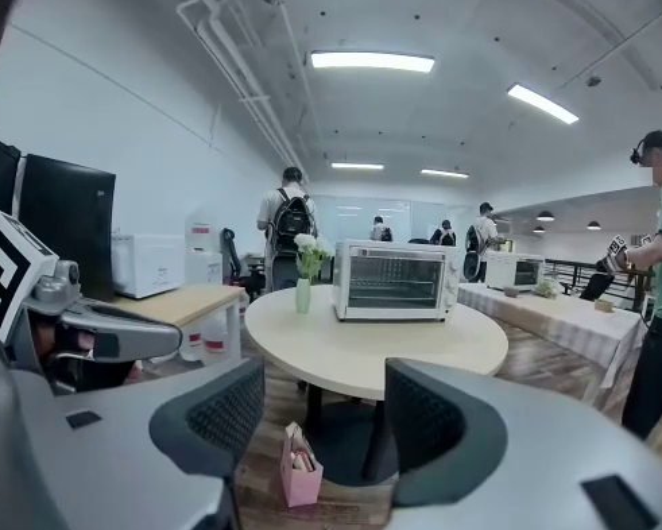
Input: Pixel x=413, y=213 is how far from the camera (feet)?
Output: 17.8
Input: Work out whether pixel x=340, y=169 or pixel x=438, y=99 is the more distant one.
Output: pixel x=340, y=169
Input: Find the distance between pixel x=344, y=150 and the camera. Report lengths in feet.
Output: 17.7
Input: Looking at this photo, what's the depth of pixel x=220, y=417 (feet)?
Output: 0.2
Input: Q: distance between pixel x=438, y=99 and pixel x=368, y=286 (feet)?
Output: 14.6
